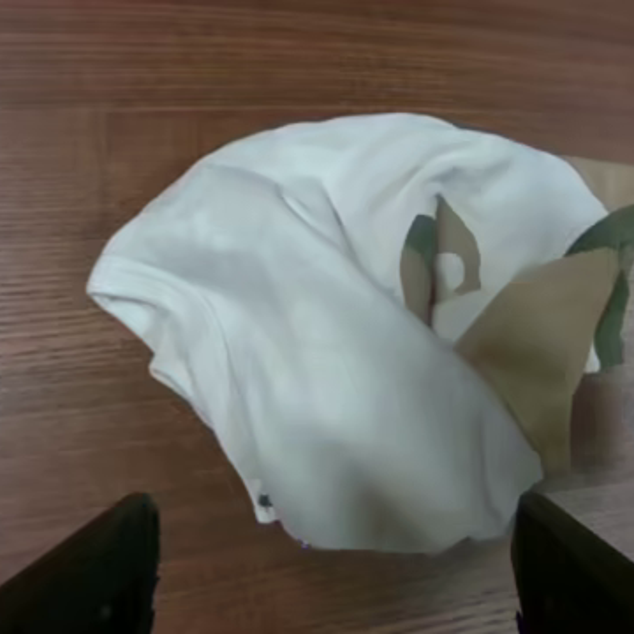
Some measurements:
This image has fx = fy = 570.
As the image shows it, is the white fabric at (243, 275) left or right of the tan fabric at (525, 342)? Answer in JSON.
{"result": "left"}
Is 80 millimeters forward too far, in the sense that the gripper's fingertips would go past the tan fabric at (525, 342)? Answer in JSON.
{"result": false}
